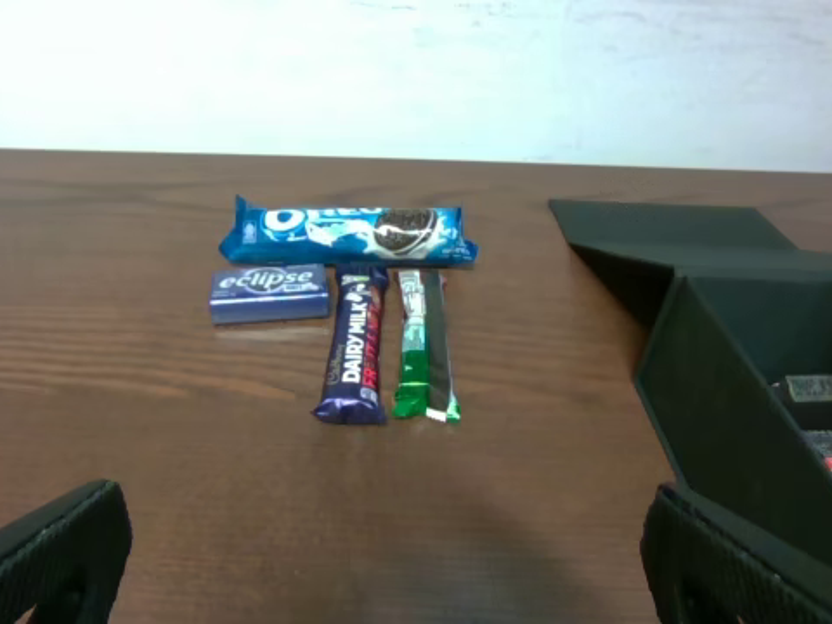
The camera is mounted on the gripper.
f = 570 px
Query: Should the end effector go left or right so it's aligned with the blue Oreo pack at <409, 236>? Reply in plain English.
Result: Confirmed: right.
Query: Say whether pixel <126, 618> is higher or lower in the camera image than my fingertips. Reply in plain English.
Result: Pixel <126, 618> is lower in the camera image.
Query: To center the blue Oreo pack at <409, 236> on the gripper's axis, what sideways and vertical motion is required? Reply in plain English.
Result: Move 2.0 centimeters to the right and 5.8 centimeters down.
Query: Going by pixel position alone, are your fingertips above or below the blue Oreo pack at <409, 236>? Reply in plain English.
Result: The fingertips appear below the blue Oreo pack at <409, 236> in the camera image.
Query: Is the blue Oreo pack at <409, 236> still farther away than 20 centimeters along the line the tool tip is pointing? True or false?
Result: True.
